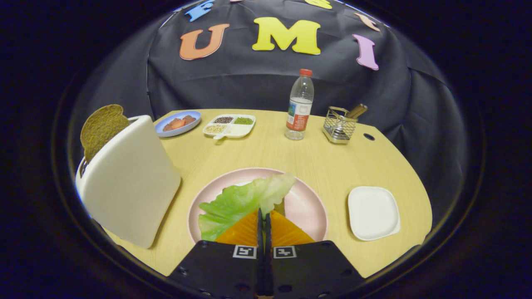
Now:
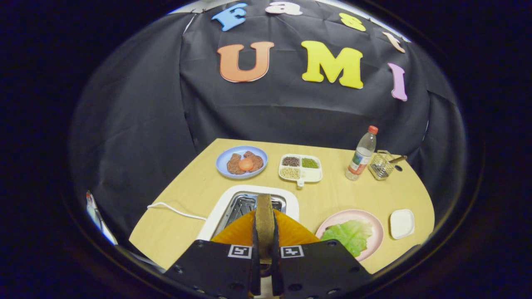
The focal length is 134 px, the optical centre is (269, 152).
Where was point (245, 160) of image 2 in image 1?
[180, 121]
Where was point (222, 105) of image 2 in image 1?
[179, 80]
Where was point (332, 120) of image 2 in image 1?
[285, 85]
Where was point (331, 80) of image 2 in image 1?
[283, 48]
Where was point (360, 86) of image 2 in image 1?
[317, 52]
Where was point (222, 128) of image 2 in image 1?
[179, 101]
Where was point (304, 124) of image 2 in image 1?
[253, 90]
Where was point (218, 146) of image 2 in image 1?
[169, 116]
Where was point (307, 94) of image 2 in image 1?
[257, 62]
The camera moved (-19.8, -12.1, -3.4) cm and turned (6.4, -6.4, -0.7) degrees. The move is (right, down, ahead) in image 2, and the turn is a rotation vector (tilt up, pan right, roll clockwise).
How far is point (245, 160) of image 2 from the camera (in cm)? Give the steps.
In image 1: (180, 121)
Lens distortion: too large to triangulate
Depth by eye ≈ 48.1 cm
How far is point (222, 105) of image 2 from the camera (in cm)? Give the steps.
In image 1: (179, 80)
Lens distortion: too large to triangulate
Depth by eye ≈ 66.8 cm
